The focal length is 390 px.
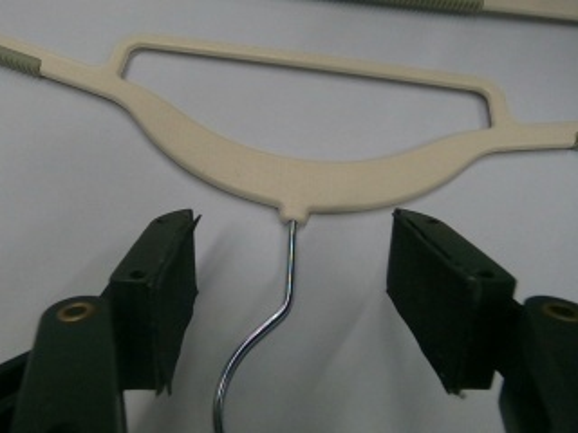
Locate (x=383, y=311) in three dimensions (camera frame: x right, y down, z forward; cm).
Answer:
(2.7, 2.7, 11.6)

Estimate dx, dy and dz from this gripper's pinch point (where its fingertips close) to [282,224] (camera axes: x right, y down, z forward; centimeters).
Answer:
(-0.1, -0.5, 1.1)

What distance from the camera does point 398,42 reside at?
6.80 inches

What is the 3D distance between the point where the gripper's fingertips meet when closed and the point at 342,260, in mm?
20

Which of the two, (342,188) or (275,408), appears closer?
(275,408)

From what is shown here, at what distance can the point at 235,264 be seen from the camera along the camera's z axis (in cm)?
11.7

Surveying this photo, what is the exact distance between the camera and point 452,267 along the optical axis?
7.4 centimetres

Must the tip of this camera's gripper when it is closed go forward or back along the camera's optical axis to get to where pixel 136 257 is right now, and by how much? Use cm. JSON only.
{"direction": "back", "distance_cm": 4.1}

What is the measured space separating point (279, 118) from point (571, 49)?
0.14m

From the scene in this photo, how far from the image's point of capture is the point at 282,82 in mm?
154

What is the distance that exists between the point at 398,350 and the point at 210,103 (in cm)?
10.5

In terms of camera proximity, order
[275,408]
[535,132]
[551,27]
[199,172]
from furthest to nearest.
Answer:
1. [551,27]
2. [535,132]
3. [199,172]
4. [275,408]

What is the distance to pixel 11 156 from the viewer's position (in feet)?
0.41

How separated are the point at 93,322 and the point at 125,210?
6.7cm

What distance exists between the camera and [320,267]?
12.0 centimetres

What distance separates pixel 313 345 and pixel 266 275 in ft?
0.08

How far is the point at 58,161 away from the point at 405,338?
0.12m

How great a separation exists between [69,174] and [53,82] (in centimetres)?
4.4

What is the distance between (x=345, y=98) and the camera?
0.15 meters

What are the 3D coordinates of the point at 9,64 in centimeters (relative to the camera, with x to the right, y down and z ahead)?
(-10.7, -5.9, 14.0)

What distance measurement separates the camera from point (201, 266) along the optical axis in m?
0.12

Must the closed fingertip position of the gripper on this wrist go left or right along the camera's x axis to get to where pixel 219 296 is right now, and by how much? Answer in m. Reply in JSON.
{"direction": "left", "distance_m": 0.019}

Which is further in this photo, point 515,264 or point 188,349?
point 515,264

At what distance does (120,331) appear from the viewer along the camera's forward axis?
66 millimetres

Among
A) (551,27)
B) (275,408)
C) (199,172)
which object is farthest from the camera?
(551,27)

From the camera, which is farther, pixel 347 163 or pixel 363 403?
pixel 347 163

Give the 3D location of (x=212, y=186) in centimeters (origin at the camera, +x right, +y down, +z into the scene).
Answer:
(-2.6, -1.0, 12.8)
